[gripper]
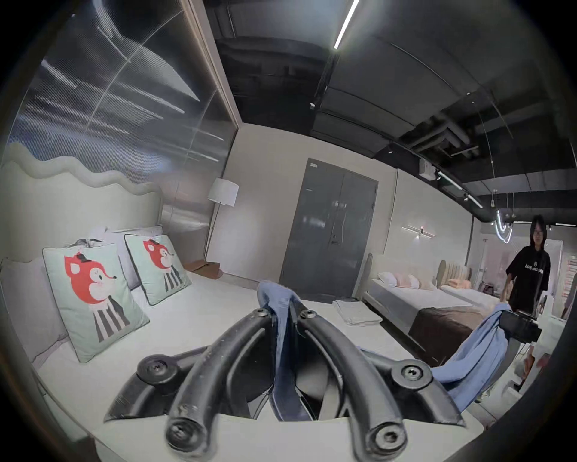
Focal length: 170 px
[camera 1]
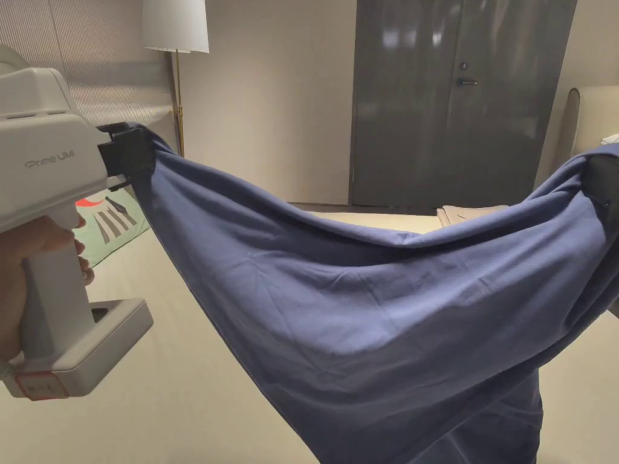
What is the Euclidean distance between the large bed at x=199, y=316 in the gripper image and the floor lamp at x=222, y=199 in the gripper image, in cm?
157 cm

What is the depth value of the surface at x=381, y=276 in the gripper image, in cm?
267 cm

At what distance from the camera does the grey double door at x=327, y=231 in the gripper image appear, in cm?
293 cm

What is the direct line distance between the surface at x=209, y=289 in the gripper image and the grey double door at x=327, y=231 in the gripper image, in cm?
226 cm

